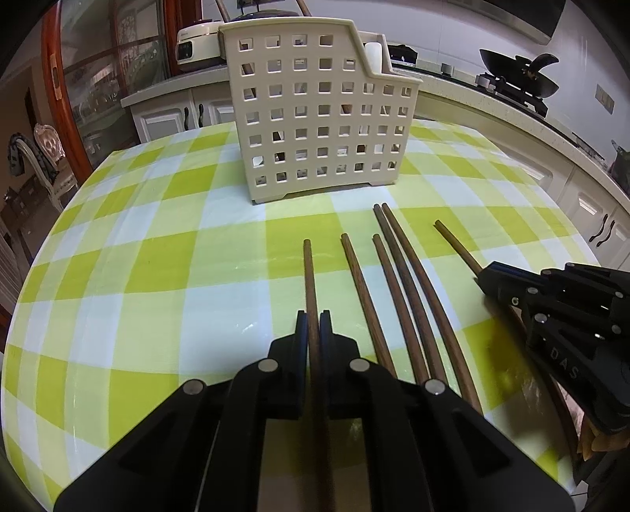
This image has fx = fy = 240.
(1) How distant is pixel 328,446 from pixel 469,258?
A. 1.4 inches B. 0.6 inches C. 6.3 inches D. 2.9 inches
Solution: C.
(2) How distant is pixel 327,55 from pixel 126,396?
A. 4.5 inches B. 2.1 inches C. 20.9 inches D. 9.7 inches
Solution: D.
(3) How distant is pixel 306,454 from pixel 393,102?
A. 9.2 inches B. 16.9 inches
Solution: A.
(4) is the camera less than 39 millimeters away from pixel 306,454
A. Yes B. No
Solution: B.
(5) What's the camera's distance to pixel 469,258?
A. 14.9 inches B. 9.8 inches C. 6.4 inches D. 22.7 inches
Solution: C.
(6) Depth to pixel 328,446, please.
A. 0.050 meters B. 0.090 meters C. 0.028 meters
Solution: B.
